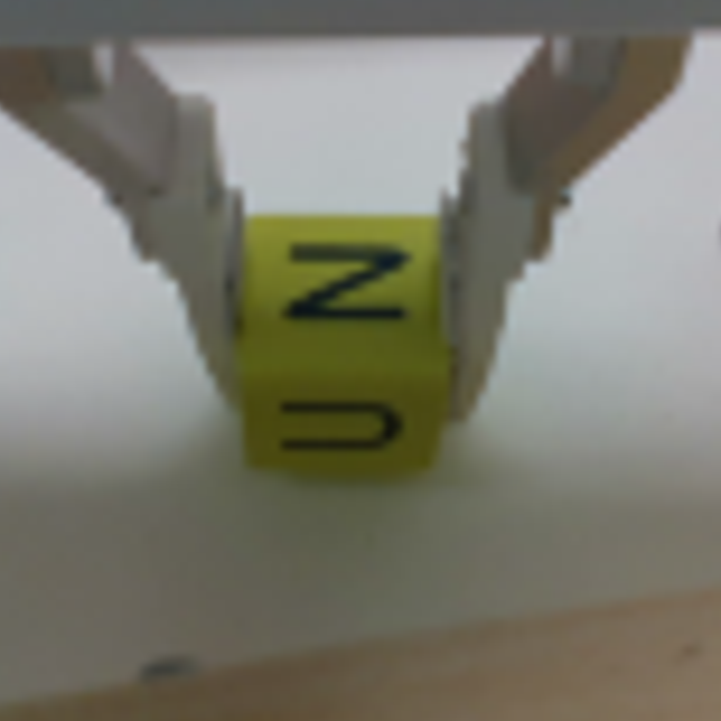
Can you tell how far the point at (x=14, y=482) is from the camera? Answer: The camera is 19 centimetres from the point at (x=14, y=482).
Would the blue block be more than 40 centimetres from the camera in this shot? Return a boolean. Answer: I can't see the blue block here.
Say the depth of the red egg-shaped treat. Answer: No red egg-shaped treat in view, so I can't say.
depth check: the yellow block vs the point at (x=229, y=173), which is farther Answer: That's the point at (x=229, y=173).
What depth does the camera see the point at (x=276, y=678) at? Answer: 10 centimetres.
